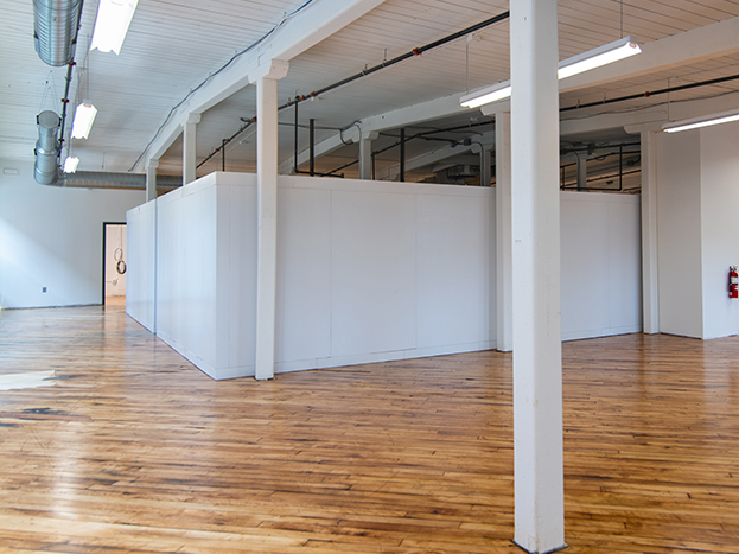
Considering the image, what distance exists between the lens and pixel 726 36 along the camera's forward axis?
5.66 metres

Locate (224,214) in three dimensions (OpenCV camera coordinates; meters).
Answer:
(-1.59, -0.73, 7.69)

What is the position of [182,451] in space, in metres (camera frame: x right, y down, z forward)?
(-1.30, 1.23, 5.04)

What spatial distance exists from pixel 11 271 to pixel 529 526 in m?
16.9

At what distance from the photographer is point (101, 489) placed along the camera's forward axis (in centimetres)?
434

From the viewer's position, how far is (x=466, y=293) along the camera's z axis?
351 inches

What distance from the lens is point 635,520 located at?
339cm

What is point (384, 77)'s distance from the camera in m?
8.33

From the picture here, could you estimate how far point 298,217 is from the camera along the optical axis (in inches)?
311

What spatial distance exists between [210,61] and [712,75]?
6.21 meters

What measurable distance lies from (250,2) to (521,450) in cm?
468

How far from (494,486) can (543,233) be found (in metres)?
1.72

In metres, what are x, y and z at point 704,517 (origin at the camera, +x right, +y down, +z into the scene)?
(1.81, 1.30, 3.36)

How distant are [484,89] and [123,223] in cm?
1473

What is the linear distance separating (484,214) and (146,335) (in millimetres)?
6348

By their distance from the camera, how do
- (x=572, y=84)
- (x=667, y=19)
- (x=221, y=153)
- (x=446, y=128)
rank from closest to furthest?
(x=667, y=19), (x=572, y=84), (x=446, y=128), (x=221, y=153)

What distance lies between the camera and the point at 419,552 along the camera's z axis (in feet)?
10.5

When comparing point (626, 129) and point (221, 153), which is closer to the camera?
point (626, 129)

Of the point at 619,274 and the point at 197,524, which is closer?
the point at 197,524

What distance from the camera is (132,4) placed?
4136mm

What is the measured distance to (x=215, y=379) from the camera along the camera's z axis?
300 inches

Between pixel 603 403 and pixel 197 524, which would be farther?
pixel 603 403

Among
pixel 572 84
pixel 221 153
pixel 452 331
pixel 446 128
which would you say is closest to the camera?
pixel 572 84
